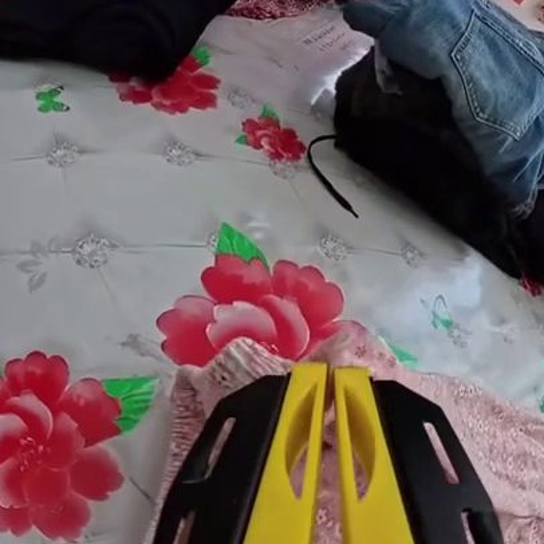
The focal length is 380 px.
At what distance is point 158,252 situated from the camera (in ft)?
1.04

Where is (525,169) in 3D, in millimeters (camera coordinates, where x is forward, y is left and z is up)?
(365, -277, 132)

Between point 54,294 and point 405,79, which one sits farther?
point 405,79

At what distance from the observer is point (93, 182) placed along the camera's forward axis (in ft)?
1.08

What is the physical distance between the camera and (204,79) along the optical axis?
1.494 ft

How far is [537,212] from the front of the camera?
0.53 m

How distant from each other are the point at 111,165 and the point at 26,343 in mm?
180

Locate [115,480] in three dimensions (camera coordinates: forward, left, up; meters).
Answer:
(0.220, 0.112, -0.133)

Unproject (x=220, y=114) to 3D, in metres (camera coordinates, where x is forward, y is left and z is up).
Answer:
(0.431, 0.063, 0.184)

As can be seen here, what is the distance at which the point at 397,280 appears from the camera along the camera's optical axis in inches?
15.88

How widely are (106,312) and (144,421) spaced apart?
87mm

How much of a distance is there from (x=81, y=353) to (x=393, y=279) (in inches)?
12.32

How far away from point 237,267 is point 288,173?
0.465 feet

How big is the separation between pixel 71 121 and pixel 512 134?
0.46 metres

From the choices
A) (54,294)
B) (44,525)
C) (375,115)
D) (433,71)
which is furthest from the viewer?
(375,115)

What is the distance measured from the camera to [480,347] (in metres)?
0.41

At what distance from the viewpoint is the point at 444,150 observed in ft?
1.40

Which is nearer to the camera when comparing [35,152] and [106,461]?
[106,461]

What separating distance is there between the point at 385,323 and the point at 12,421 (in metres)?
0.34

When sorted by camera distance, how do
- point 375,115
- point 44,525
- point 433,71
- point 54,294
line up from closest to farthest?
point 44,525 < point 54,294 < point 433,71 < point 375,115

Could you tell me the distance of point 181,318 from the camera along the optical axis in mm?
297

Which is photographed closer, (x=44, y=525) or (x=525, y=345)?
(x=44, y=525)

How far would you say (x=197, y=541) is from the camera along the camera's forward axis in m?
0.06
